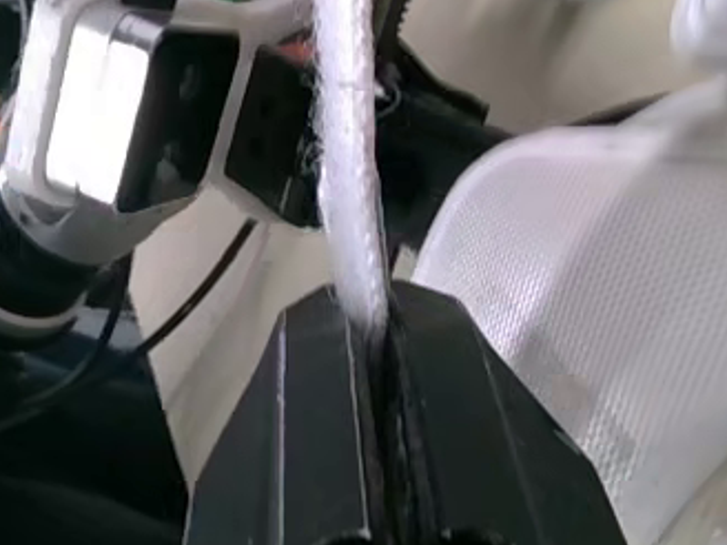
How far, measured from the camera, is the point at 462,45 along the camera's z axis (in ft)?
0.957

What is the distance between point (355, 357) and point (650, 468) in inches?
2.35

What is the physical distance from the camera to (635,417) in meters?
0.126

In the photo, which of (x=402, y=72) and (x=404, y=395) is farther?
(x=402, y=72)

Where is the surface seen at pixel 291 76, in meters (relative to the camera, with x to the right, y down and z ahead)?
(-0.018, -0.048, 0.211)

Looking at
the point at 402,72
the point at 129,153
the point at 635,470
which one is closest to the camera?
the point at 635,470

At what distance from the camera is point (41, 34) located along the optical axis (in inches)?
6.87

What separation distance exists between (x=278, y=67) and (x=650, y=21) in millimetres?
98

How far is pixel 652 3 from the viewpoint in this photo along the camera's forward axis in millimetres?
227

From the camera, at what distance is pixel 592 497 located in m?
0.067

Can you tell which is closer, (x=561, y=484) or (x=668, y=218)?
(x=561, y=484)

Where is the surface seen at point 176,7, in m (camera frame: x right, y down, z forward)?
(-0.041, -0.058, 0.185)

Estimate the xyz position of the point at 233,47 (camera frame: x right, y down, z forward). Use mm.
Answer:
(-30, -52, 196)

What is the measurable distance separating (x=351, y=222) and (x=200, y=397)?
28.8 cm

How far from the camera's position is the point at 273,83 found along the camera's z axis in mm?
210

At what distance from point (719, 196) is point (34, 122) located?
0.441ft

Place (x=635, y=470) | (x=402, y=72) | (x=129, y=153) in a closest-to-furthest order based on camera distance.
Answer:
(x=635, y=470), (x=129, y=153), (x=402, y=72)

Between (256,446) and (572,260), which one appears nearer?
(256,446)

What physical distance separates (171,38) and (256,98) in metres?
0.039

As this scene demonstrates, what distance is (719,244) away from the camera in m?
0.130

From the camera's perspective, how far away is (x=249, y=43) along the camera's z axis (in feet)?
0.661

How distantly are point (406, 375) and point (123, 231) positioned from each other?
0.836 feet

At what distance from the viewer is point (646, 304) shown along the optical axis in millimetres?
135
